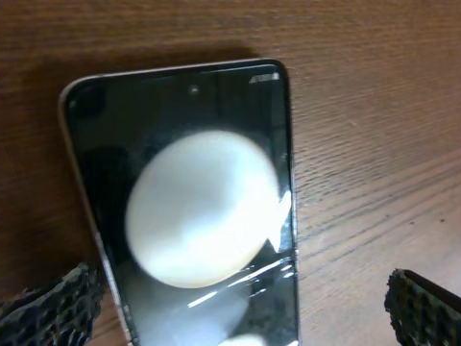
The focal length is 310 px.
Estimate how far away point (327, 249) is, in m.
0.161
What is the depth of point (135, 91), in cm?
8.3
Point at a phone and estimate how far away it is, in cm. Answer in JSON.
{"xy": [138, 111], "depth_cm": 8.4}
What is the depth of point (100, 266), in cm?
9.9
